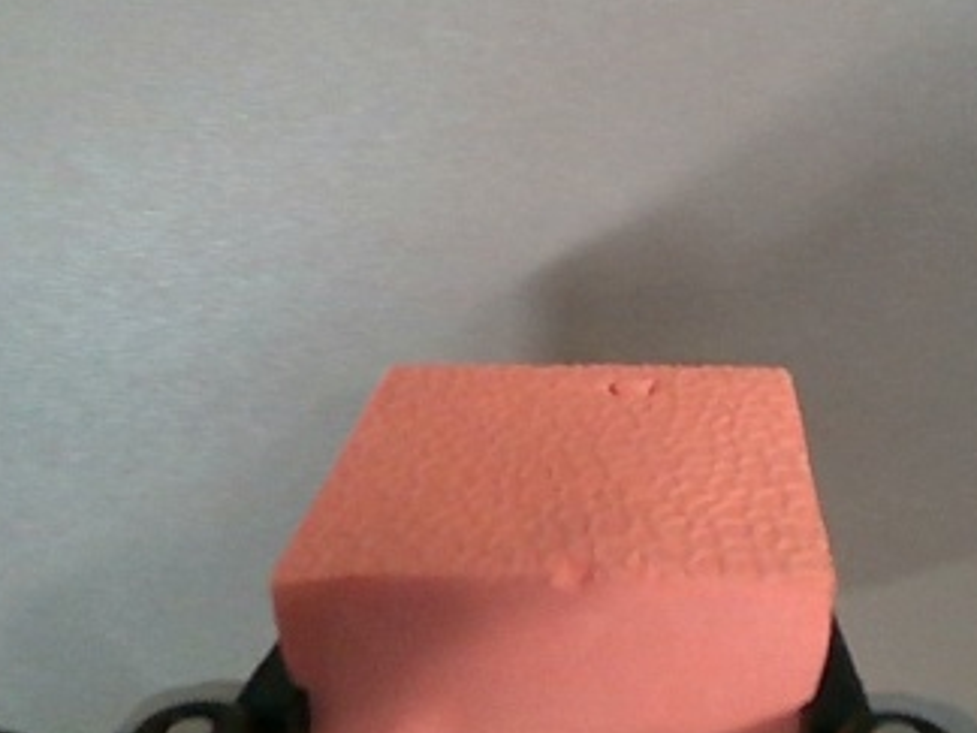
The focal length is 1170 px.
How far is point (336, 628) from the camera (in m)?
0.120
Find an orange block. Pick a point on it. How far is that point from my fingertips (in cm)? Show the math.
Where the fingertips would meet: at (572, 666), depth ≈ 16.4 cm
Orange block: at (559, 586), depth ≈ 11.8 cm
Ahead = object depth − fingertip depth = 11.8 − 16.4 = -4.6 cm
Right of the fingertips ≈ 0.2 cm
Down from the fingertips ≈ -2.6 cm
Straight-line distance = √(ahead² + right² + down²) = √((-4.6)² + 0.2² + (-2.6)²) = 5.3 cm
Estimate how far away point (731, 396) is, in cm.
16.2
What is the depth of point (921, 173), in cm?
20.1
